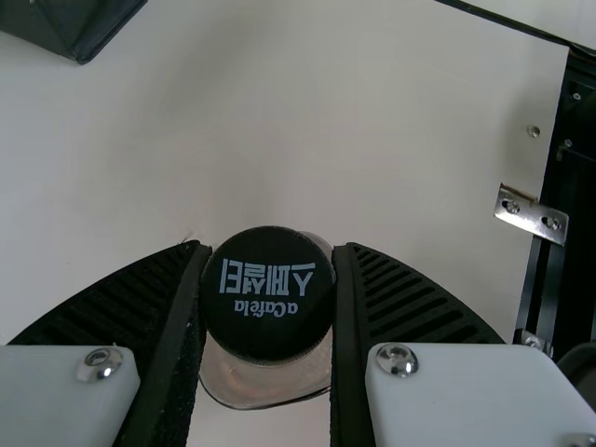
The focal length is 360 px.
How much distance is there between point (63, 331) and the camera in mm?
80

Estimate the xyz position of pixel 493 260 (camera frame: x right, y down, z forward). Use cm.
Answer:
(17.2, 3.7, 31.9)

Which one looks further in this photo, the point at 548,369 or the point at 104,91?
the point at 104,91

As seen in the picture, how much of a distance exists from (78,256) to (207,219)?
10.5 centimetres

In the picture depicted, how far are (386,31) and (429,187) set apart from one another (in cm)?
20.1

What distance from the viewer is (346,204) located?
0.33m

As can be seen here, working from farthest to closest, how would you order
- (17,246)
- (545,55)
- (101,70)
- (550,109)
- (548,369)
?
(545,55) > (550,109) > (101,70) > (17,246) > (548,369)

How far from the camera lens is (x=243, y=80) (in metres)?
0.37

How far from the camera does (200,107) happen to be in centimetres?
35.3

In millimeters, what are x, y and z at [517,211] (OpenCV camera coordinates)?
(206, -6, 339)

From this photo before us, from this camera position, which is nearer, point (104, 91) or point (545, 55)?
point (104, 91)

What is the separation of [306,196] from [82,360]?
0.878ft

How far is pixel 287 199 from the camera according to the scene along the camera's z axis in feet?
1.06

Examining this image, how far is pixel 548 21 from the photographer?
444mm

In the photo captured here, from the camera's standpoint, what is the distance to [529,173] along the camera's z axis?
14.04 inches

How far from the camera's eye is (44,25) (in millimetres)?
331

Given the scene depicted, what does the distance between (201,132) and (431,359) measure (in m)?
0.32

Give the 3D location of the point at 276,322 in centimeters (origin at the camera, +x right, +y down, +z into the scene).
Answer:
(-0.6, 2.8, 9.8)

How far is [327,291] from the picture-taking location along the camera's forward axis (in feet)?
0.34

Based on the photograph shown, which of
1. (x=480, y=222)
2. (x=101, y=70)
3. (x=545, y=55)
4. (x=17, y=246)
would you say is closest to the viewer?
(x=17, y=246)

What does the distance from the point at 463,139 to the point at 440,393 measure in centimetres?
35.3

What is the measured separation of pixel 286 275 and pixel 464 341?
0.05m

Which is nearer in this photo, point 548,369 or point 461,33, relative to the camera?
point 548,369
